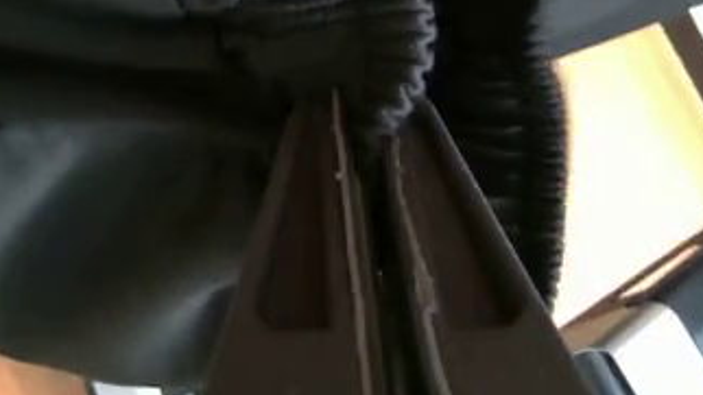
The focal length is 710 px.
Estimate depth: the point at (610, 225). Give it in feet. Round it. Spell it out. Five feet
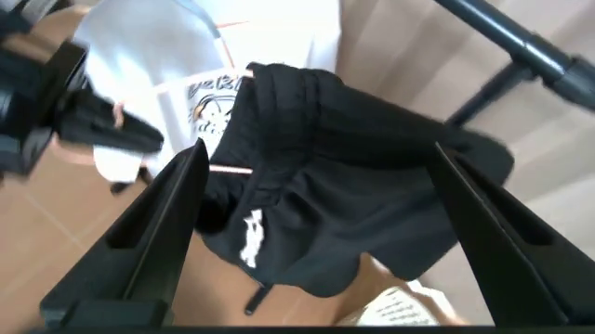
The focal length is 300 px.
Estimate depth: the point at (371, 83). Give it in feet. Round it. Spell it out. Three feet
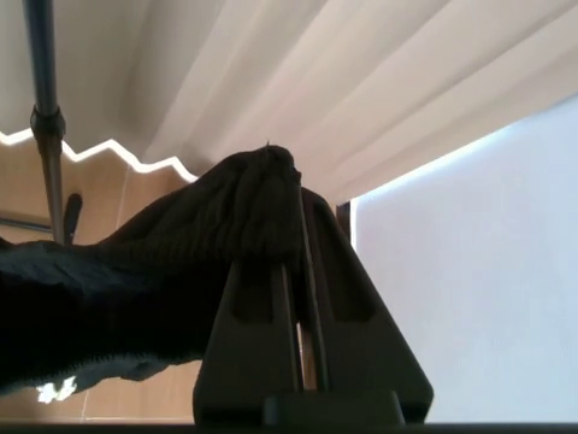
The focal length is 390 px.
Estimate depth: the point at (422, 136). Give it in feet. Round it. Spell it out. Three feet
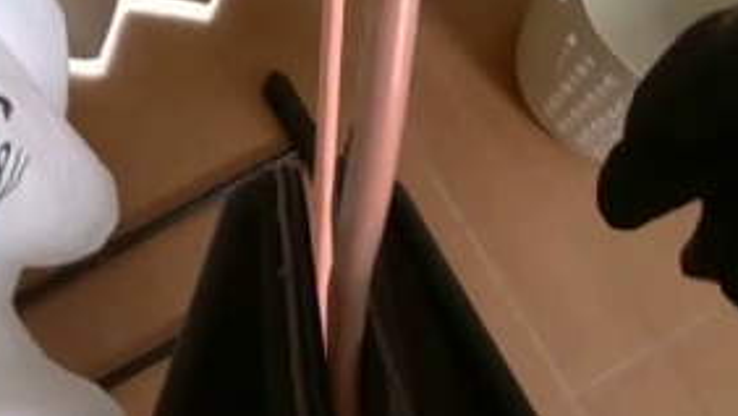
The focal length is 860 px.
Estimate depth: the point at (553, 37). Give it in feet. Round it. Spell it out. Four feet
